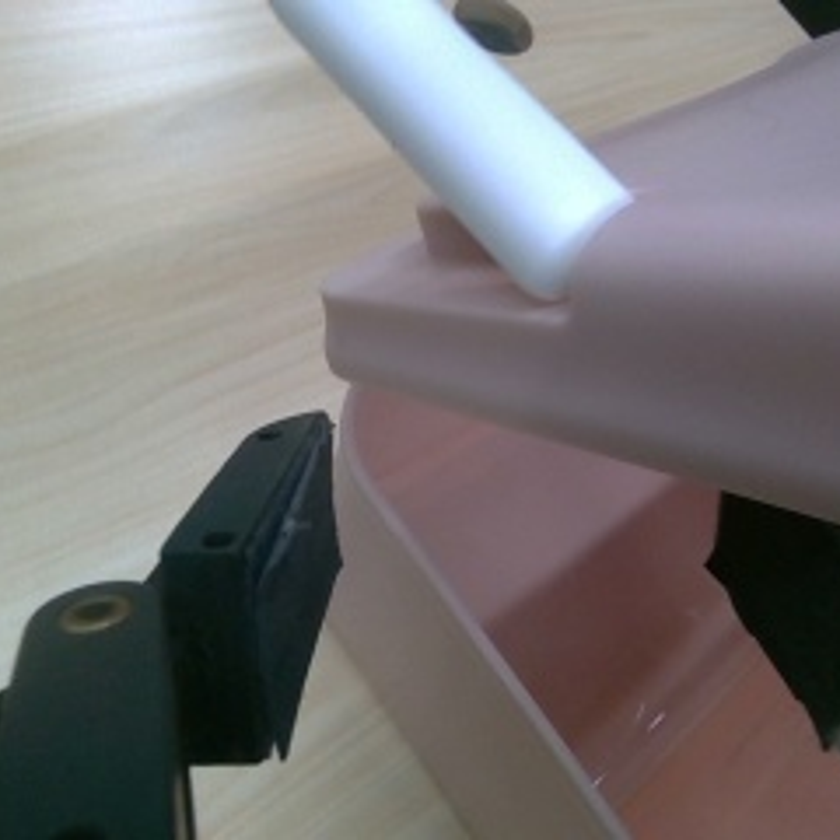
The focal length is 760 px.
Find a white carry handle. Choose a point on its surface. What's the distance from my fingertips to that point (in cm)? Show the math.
Where the fingertips would meet: at (520, 470), depth ~ 11.4 cm
White carry handle: at (502, 166), depth ~ 8.5 cm
Ahead = object depth - fingertip depth = 8.5 - 11.4 = -2.9 cm
Right of the fingertips ~ -0.4 cm
Down from the fingertips ~ -3.6 cm
Total distance = sqrt(ahead**2 + right**2 + down**2) = sqrt((-2.9)**2 + (-0.4)**2 + (-3.6)**2) = 4.6 cm
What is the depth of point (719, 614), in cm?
31.8
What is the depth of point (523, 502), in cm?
31.0
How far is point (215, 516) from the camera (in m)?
0.079
